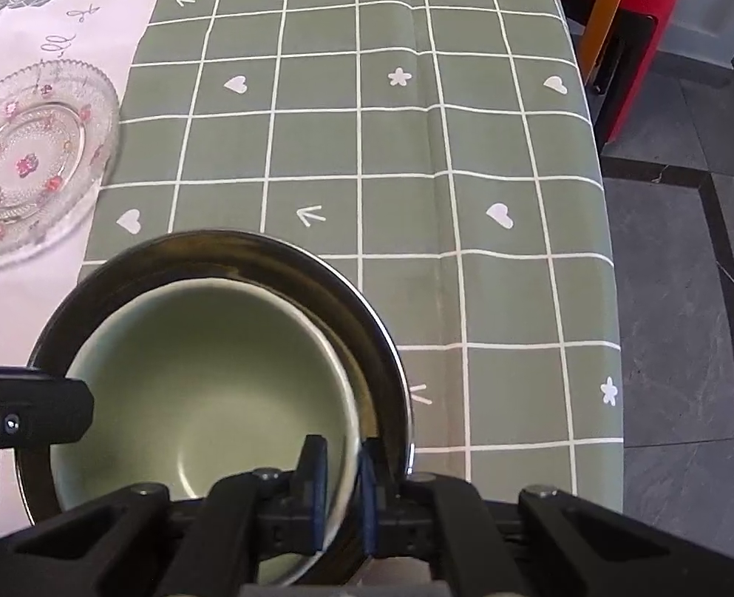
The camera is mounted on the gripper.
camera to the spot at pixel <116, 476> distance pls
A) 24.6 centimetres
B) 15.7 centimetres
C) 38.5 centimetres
B
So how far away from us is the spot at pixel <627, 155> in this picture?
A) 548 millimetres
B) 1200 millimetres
B
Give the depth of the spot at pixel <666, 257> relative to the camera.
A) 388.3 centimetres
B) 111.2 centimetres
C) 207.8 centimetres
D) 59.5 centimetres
B
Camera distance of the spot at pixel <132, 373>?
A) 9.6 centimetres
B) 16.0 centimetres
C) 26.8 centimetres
B
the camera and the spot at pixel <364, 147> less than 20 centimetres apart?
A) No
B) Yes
A
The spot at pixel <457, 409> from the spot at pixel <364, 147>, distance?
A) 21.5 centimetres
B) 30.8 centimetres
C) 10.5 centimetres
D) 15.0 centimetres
D
